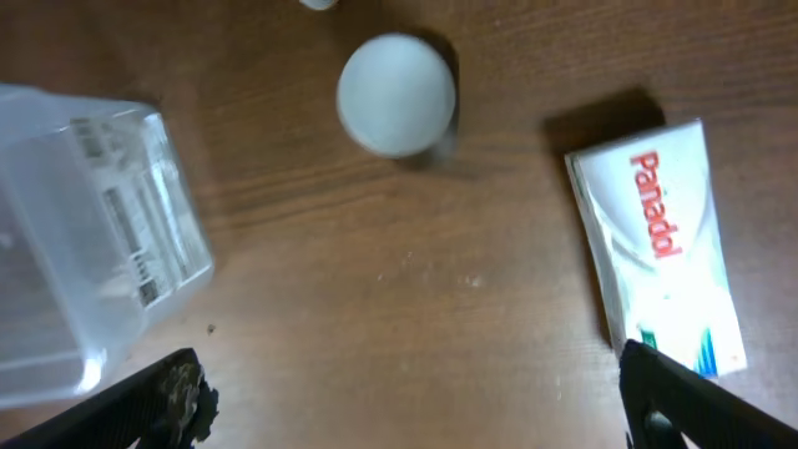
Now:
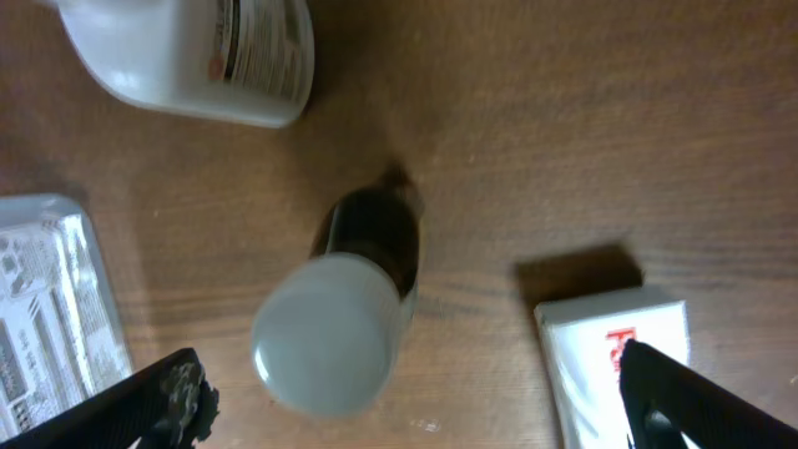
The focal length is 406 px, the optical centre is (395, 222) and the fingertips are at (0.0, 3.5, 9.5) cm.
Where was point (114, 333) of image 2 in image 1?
[194, 221]
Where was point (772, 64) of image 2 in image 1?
out of view
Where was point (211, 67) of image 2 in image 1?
out of view
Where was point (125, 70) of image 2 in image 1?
out of view
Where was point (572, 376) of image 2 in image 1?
[601, 204]
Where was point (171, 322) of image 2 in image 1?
[241, 210]
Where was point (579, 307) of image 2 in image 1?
[604, 146]
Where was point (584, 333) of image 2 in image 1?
[609, 161]
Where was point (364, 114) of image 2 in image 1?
out of view
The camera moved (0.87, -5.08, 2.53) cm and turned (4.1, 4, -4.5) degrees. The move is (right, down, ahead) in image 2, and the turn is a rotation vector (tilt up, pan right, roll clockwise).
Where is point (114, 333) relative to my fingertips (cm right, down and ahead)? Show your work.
In image 1: (194, 221)
Lens distortion: small
With the camera's turn undone = (194, 221) rotated by (-4.1, -4, 4.5) degrees = (157, 233)
Parallax in y = 233 - 333 = -100 px
Pixels from centre = 233 - 222 = 11 px
Depth = (focal length * move down - pixels from centre * move ahead) / parallax = (406 * (-5.08) - 11 * 2.53) / (-100) = (-2062.48 - 27.83) / (-100) = -2090.31 / (-100) = 20.9 cm
Right of the camera: about -14.7 cm
Down from the camera: about 5.8 cm
Offset = (right, down, depth) - fingertips = (-14.7, 5.8, 20.9) - (0.0, 3.5, 9.5) = (-14.7, 2.3, 11.4) cm
If I closed now, would that point be between the fingertips? no
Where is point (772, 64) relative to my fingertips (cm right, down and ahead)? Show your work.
In image 1: out of view, so can't triangulate
Depth by eye: about 15.9 cm
Right of the camera: about 14.9 cm
Down from the camera: about -6.3 cm
Offset = (right, down, depth) - fingertips = (14.9, -6.3, 15.9) - (0.0, 3.5, 9.5) = (14.9, -9.8, 6.4) cm
If I closed now, would that point be between the fingertips? no
